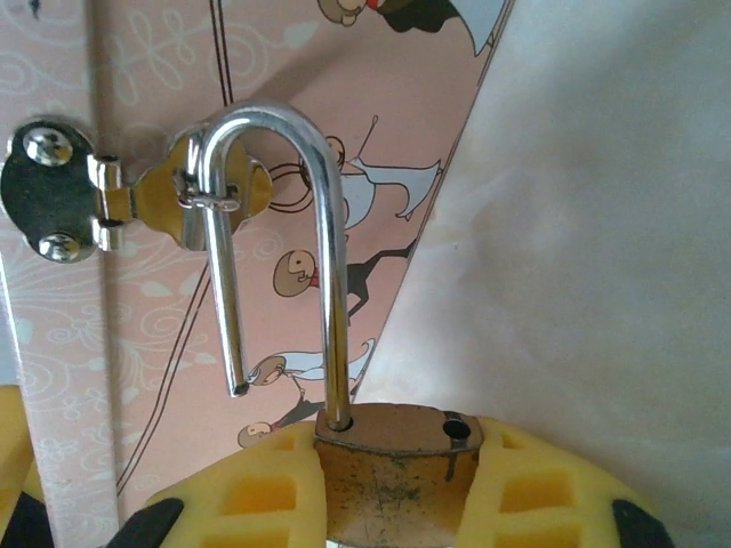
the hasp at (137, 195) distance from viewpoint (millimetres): 81
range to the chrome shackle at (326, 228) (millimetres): 78
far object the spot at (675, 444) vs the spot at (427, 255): spot at (427, 255)
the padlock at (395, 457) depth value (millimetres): 76
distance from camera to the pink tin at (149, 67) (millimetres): 76
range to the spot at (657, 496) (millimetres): 72
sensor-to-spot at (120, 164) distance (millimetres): 78
